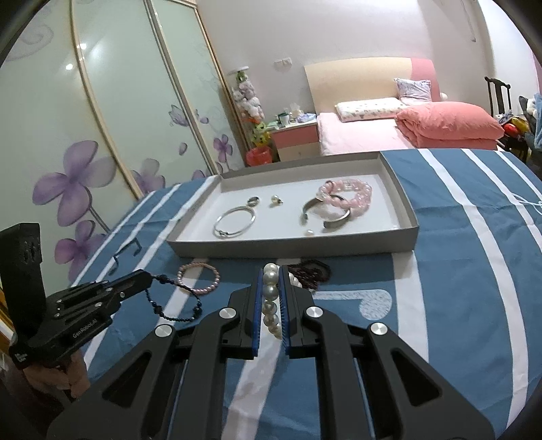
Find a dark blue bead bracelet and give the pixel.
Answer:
(169, 308)

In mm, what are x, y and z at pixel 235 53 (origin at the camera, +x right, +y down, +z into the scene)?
(-389, -1806, 1720)

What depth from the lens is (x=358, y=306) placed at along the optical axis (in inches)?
6.65

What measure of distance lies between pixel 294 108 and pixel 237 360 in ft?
7.330

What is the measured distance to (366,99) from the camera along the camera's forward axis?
1720 millimetres

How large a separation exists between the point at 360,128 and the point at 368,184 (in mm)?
1393

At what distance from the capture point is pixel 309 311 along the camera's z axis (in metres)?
0.076

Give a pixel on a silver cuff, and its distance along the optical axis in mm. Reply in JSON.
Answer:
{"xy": [325, 213], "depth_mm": 283}

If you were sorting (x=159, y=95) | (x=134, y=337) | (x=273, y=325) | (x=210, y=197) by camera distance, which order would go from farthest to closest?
1. (x=159, y=95)
2. (x=210, y=197)
3. (x=134, y=337)
4. (x=273, y=325)

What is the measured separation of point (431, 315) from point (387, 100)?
2.142 m

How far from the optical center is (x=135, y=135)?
95.4cm

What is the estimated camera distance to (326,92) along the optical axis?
70.60 inches

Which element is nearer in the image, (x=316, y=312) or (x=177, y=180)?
(x=316, y=312)

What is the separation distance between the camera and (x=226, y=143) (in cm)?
196.5

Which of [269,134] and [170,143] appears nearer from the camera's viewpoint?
[170,143]

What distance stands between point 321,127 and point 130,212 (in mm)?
1624

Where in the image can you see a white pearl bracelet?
[271, 291]

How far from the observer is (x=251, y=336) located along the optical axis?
0.069 metres

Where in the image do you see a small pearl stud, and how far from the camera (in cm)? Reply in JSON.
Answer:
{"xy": [276, 200], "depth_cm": 33.4}

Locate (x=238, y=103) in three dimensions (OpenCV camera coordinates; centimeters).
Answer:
(-33.8, -121.1, 192.5)

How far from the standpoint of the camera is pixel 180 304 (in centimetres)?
22.7

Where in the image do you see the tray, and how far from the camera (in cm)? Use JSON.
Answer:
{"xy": [291, 249], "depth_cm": 22.5}
